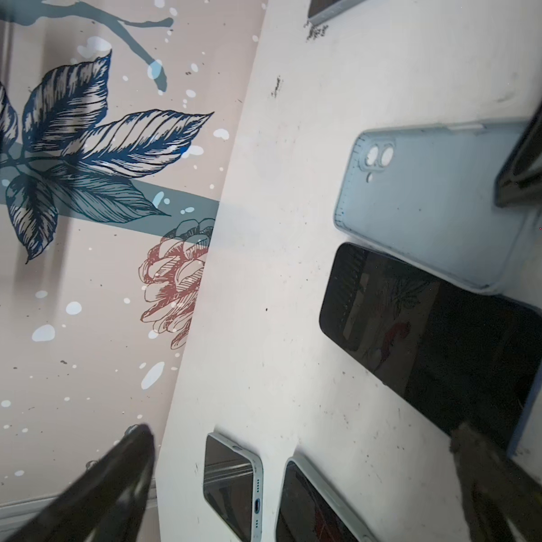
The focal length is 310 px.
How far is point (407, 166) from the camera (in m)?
0.211
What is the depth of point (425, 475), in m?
0.168
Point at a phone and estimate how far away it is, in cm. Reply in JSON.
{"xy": [432, 346], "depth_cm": 16.8}
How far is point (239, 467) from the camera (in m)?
0.329
